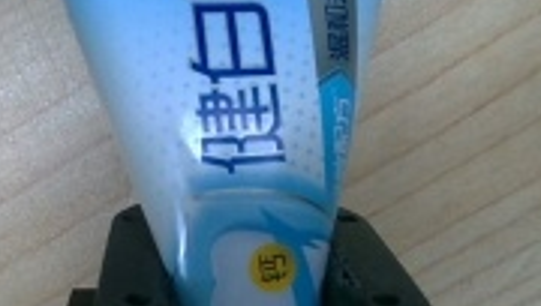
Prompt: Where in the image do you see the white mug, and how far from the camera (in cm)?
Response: I can't see the white mug here.

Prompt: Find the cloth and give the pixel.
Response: I can't see the cloth here.

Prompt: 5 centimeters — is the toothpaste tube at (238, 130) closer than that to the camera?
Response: No.

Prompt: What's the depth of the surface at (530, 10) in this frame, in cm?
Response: 12.6 centimeters.

